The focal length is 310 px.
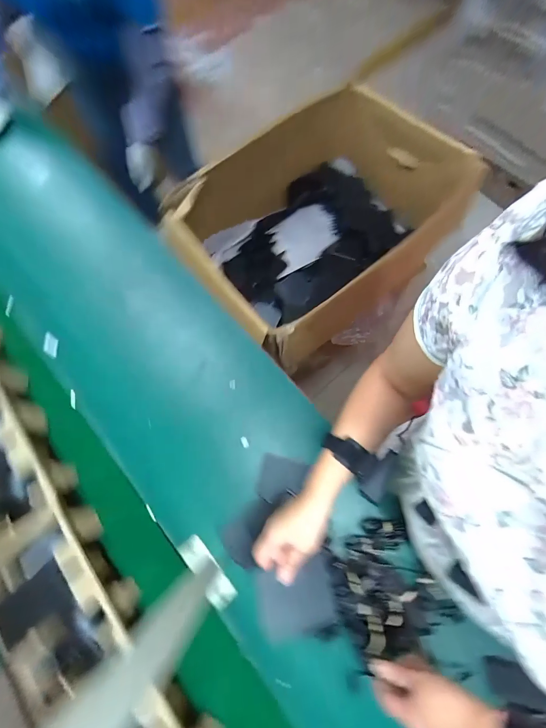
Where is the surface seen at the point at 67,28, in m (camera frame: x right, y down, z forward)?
(-0.500, -0.817, 0.764)

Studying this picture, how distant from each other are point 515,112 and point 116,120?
162.6 cm

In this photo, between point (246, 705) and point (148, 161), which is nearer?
point (246, 705)

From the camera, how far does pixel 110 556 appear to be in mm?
546

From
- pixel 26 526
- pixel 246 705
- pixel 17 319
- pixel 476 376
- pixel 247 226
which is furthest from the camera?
pixel 247 226

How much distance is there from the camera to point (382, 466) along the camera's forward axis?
16.23 inches

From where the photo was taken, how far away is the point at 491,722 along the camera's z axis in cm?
32.6

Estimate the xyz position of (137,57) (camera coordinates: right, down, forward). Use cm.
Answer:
(-34.3, -77.6, 79.3)

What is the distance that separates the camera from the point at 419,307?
320mm

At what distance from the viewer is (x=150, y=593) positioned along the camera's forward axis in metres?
0.53

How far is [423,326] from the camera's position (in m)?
0.31

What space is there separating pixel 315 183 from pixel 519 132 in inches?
46.14

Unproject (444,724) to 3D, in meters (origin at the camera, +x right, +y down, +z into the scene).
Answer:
(0.192, 0.403, 0.351)

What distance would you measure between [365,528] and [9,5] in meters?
1.43

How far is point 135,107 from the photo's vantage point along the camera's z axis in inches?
40.77

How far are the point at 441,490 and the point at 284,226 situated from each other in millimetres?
936

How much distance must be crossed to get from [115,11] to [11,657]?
1.12 m

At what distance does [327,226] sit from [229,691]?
1.14 metres

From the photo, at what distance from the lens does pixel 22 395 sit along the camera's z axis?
22.09 inches

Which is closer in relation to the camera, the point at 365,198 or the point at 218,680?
the point at 218,680

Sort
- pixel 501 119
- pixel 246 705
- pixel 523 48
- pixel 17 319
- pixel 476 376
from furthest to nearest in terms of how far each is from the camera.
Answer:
1. pixel 501 119
2. pixel 523 48
3. pixel 17 319
4. pixel 246 705
5. pixel 476 376

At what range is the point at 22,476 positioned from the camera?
0.49 meters

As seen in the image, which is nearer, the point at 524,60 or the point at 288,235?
the point at 288,235
